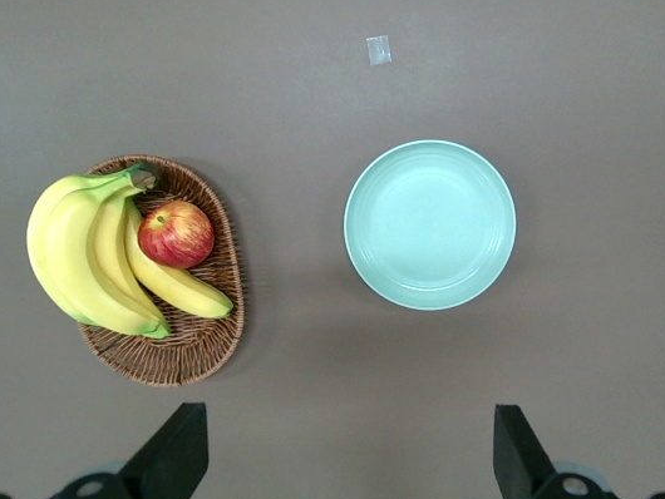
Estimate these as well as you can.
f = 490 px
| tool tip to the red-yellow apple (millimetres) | 420 |
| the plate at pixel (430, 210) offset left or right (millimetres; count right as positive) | +66 |
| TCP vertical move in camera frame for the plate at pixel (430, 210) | up |
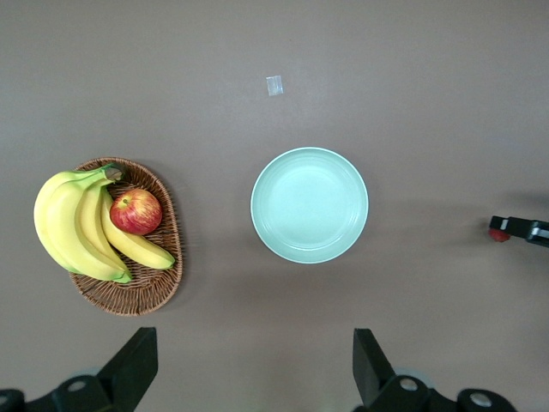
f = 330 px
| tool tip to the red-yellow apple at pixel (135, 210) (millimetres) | 419 |
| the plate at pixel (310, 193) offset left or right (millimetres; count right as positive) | +66 |
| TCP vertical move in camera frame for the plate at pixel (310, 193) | up |
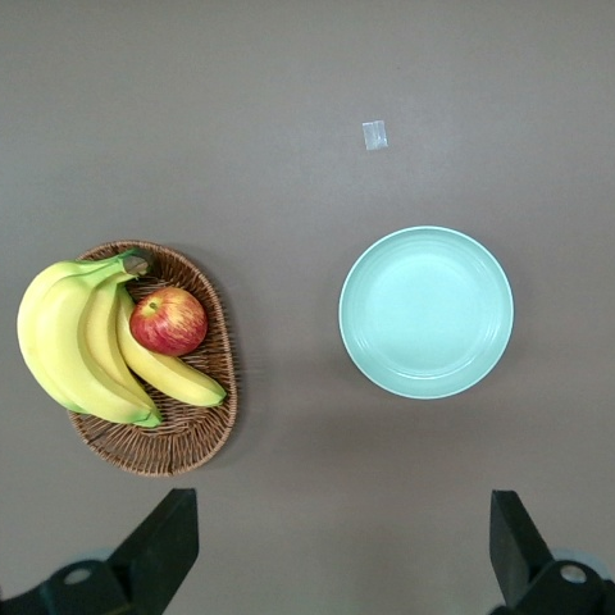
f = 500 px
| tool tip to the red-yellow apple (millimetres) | 421 |
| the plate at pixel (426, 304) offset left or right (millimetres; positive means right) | +67 |
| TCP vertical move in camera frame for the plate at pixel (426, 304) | up |
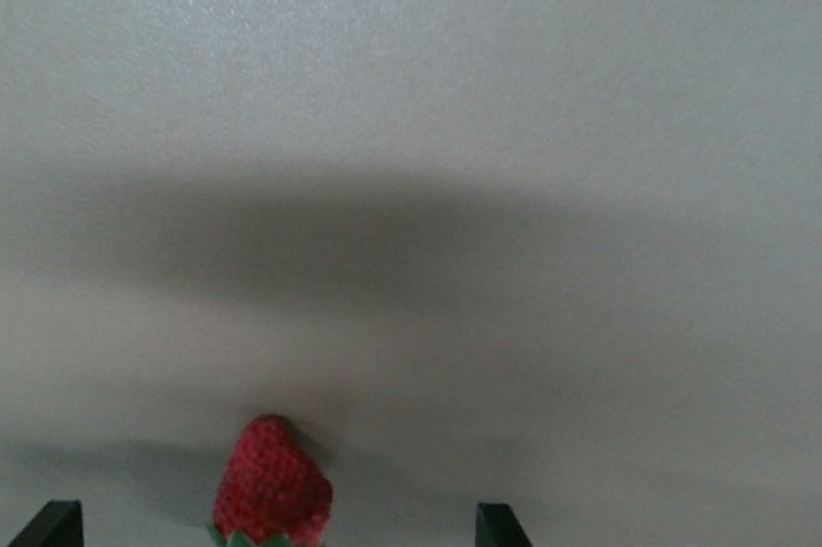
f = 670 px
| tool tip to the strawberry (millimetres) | 5 |
